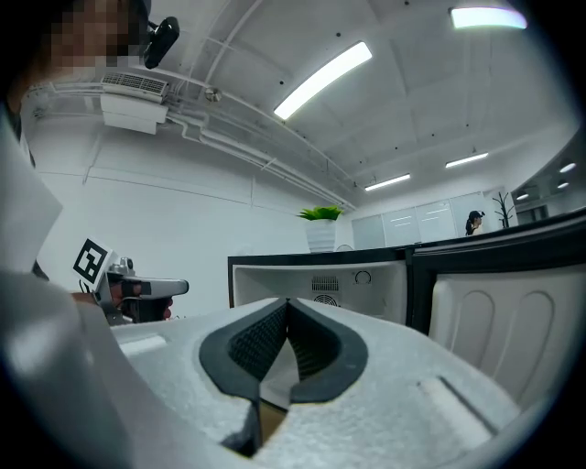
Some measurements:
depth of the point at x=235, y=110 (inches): 68.6
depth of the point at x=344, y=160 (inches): 136.5
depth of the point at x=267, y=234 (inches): 100.2
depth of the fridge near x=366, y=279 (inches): 14.6
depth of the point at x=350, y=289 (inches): 15.3
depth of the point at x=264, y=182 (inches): 106.3
